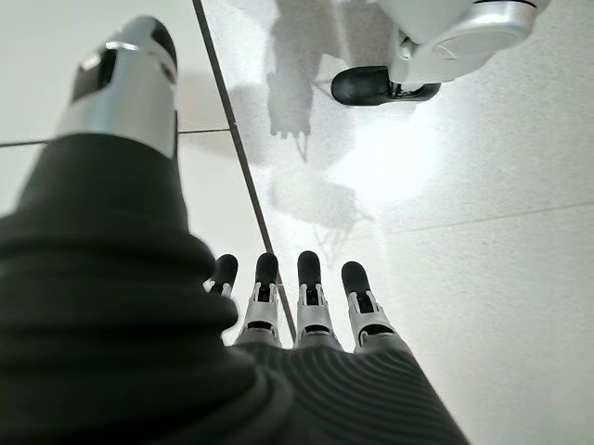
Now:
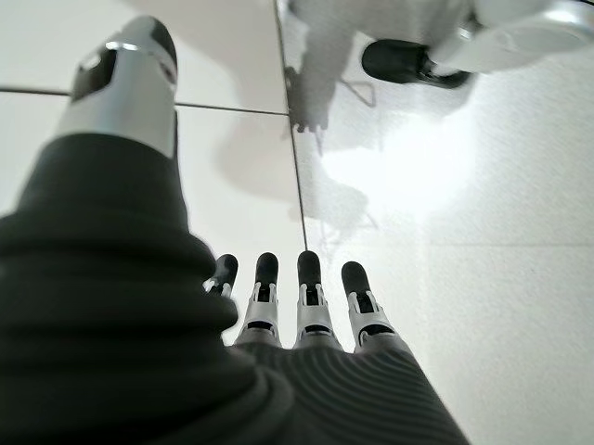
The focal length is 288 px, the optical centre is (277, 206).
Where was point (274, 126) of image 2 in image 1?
[215, 142]
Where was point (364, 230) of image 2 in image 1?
[324, 229]
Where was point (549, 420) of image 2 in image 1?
[530, 385]
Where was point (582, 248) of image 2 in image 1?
[526, 216]
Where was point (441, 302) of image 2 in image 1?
[407, 287]
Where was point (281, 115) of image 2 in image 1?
[224, 131]
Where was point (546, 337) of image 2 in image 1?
[510, 306]
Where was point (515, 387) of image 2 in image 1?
[491, 359]
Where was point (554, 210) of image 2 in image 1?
[494, 184]
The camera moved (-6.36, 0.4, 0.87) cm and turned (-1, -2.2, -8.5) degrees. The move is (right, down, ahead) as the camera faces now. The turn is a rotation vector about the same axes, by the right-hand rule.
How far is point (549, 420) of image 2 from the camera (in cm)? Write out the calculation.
Match in image 1: (530, 385)
Lens distortion: too large to triangulate
Depth by eye ≈ 61.1 cm
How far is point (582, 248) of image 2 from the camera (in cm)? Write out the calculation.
Match in image 1: (526, 216)
Lens distortion: too large to triangulate
Depth by eye ≈ 53.3 cm
